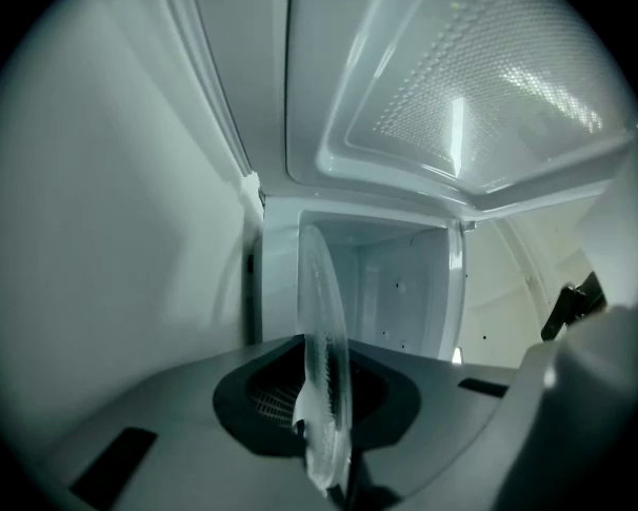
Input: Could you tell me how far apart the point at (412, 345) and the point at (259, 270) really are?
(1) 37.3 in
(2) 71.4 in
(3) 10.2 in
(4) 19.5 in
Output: 3
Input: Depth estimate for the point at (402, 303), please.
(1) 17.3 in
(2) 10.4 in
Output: 2
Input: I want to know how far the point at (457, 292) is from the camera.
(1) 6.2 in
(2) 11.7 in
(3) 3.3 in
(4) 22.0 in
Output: 1
